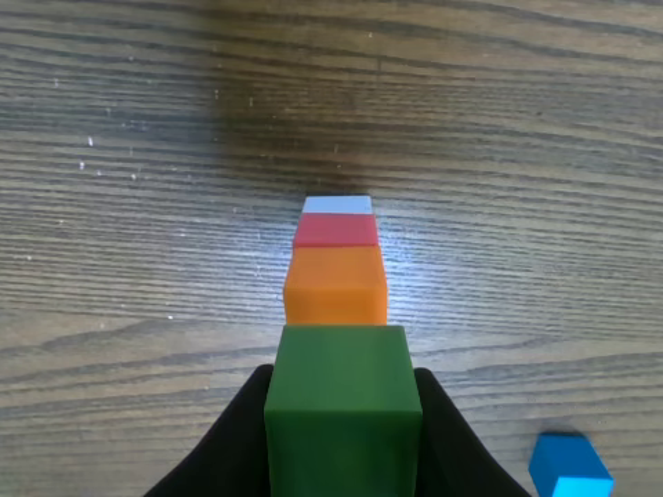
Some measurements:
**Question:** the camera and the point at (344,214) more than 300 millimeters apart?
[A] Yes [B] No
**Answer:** B

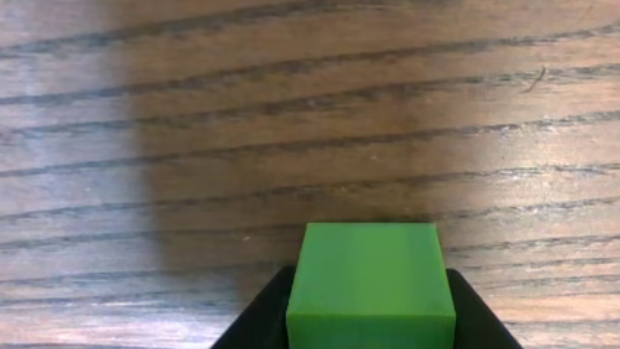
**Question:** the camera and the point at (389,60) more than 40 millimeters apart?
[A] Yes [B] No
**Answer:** A

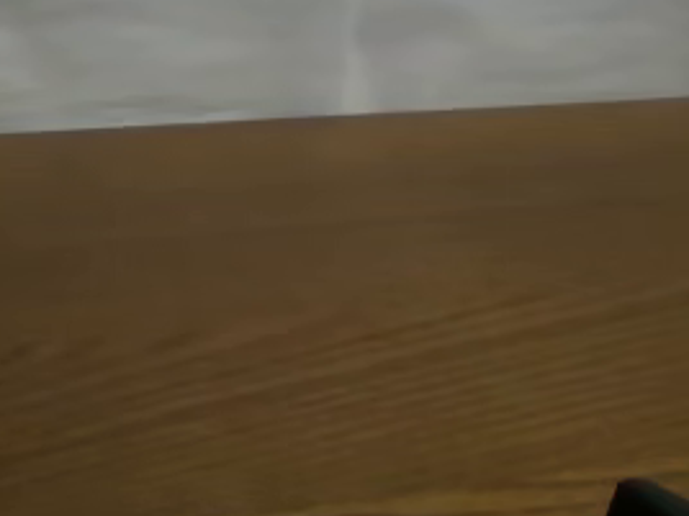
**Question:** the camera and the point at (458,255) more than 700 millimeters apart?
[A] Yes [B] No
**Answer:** B

